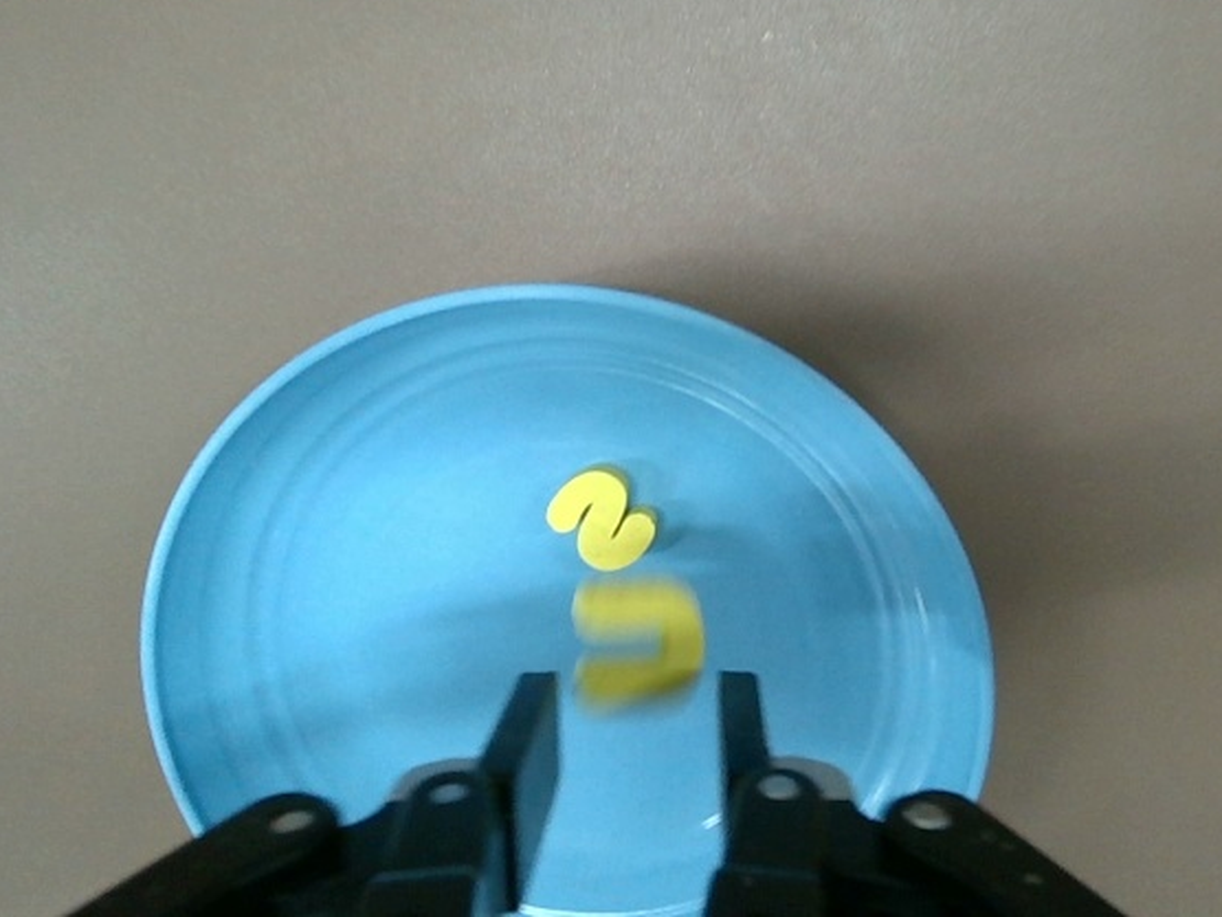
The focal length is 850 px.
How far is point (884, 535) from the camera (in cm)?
19.3
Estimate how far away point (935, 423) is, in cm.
20.3
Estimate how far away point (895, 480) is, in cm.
18.3
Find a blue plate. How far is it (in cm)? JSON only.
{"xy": [361, 577], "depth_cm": 21.2}
